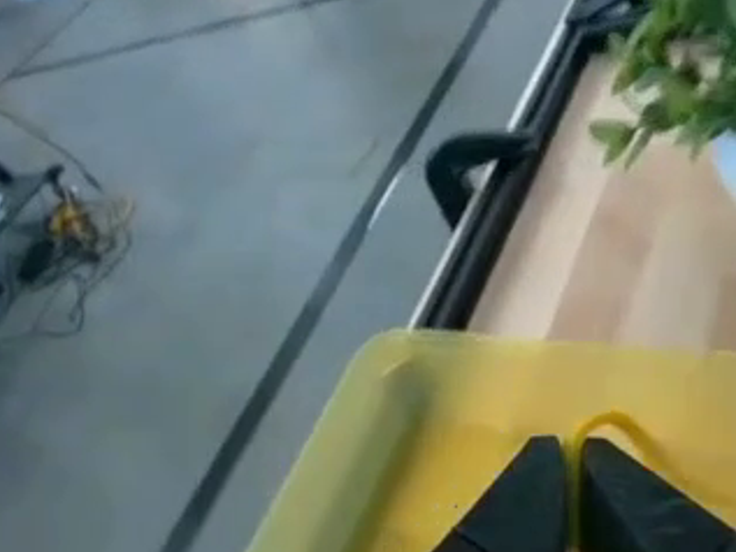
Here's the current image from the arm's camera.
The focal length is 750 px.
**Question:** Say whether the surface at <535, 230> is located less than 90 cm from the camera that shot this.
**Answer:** yes

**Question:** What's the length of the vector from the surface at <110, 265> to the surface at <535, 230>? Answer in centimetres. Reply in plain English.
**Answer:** Looks like 233 cm.

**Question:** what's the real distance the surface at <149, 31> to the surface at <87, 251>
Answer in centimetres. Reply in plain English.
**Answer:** Around 176 cm.

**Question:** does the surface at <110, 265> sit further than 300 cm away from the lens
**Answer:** no

